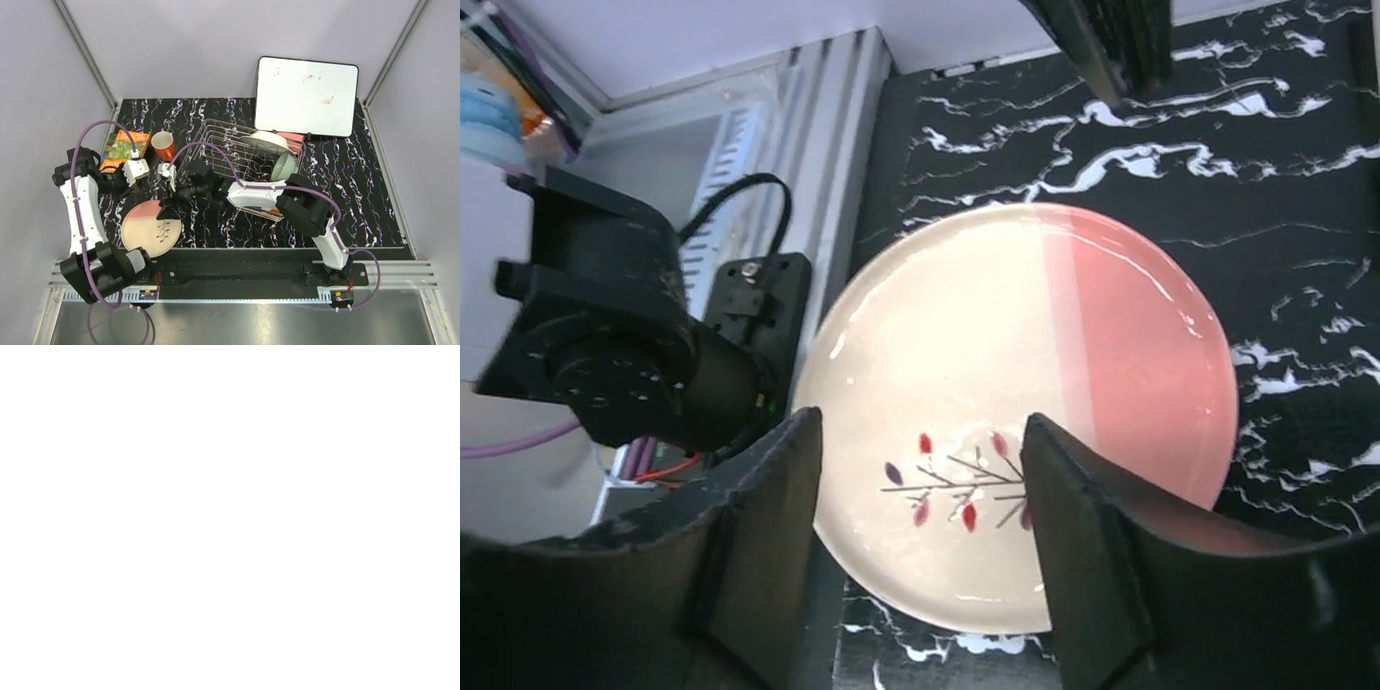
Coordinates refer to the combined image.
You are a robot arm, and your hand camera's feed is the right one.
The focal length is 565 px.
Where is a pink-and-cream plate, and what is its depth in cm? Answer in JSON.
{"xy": [1035, 361], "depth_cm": 27.1}
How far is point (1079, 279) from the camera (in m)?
0.280
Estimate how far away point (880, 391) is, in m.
0.292
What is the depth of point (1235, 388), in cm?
23.1
